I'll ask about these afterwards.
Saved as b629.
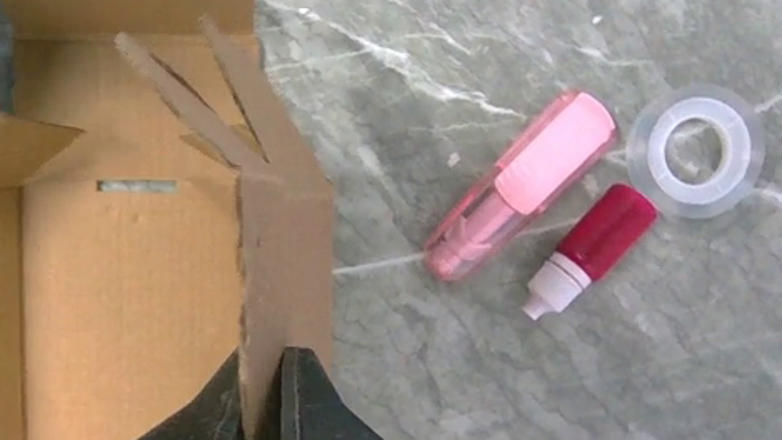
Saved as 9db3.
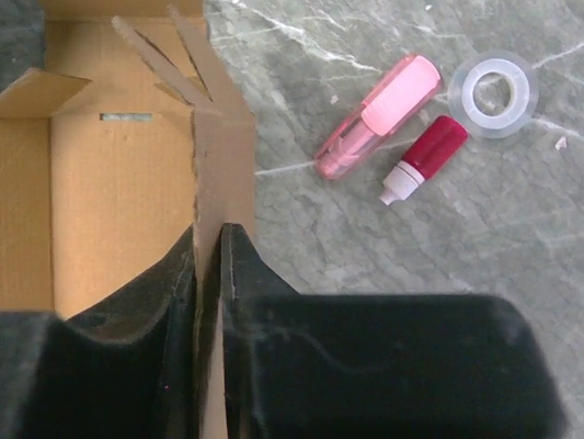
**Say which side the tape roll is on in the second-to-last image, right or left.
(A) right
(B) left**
A

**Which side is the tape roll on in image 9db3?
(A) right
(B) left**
A

